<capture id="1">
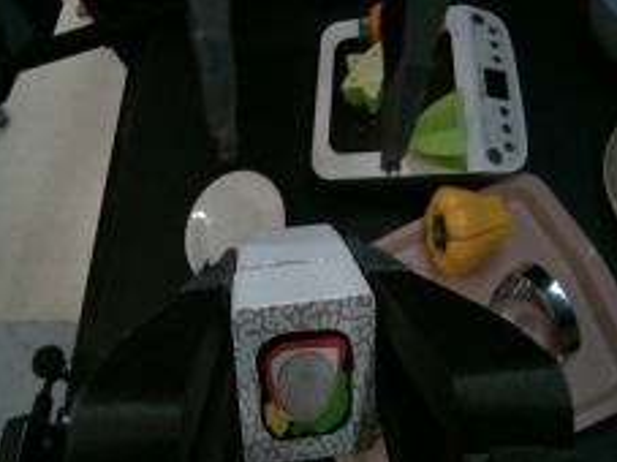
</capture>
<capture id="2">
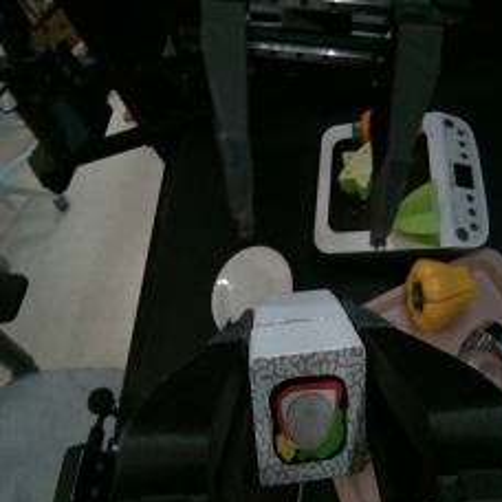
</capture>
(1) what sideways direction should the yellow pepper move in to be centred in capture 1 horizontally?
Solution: left
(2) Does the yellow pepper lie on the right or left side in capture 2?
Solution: right
